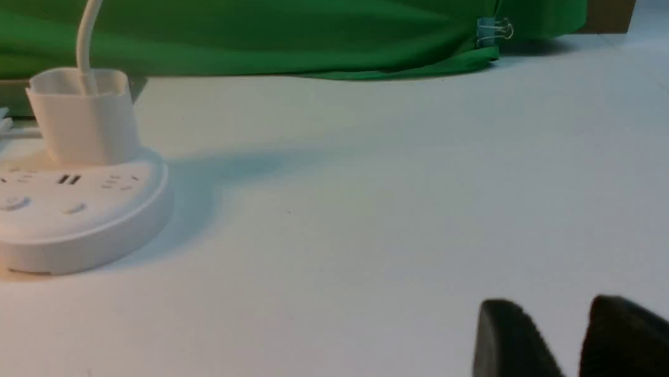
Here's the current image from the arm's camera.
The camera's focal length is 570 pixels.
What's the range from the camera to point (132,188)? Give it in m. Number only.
0.391
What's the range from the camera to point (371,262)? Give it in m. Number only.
0.372
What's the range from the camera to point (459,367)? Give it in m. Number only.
0.301
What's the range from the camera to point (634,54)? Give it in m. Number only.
0.691
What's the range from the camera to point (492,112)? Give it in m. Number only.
0.561
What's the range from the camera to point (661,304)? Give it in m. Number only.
0.339
